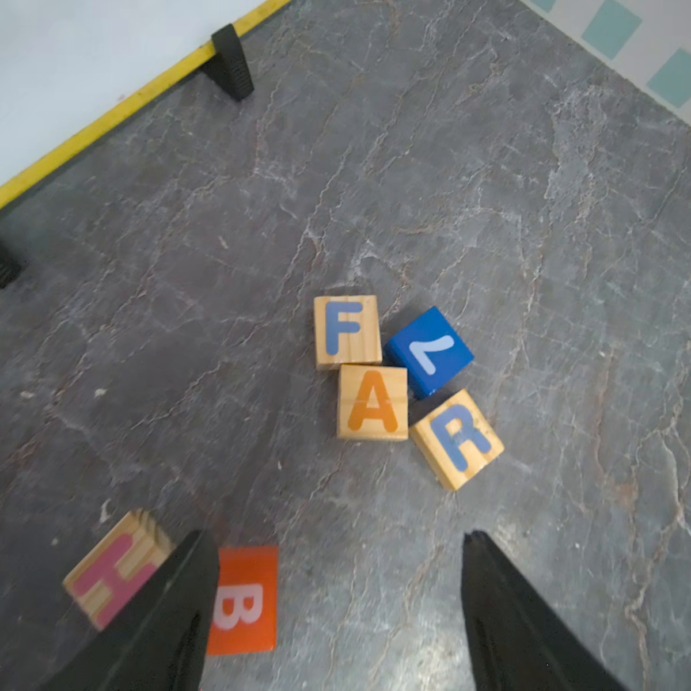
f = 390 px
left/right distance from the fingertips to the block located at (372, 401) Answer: Right 1.5cm.
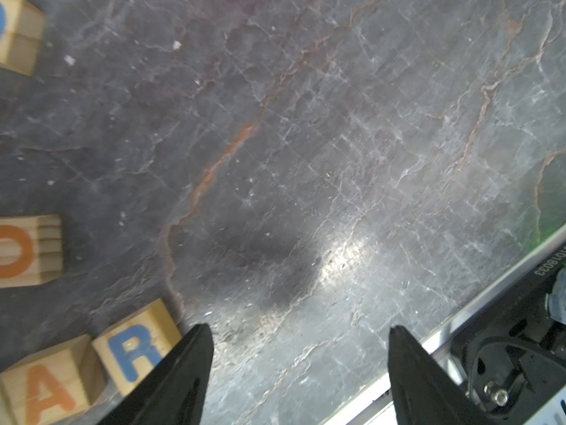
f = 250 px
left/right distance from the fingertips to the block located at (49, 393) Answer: Left 11.6cm.
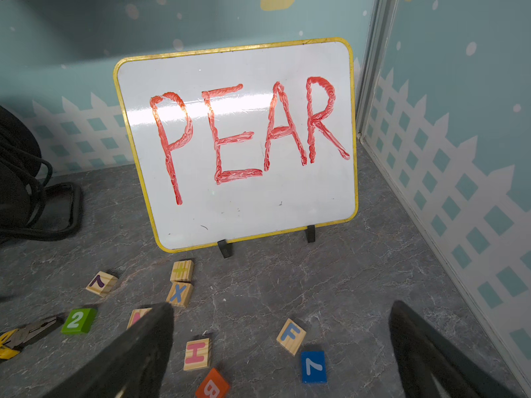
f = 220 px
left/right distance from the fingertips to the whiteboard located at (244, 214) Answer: Left 6.7cm.
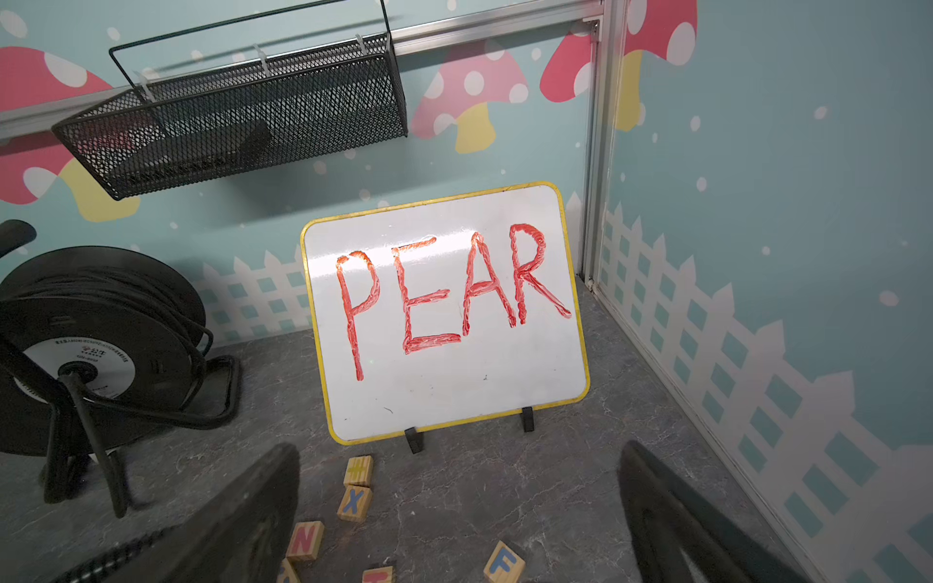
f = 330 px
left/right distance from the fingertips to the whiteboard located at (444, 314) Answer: Left 2.2cm.
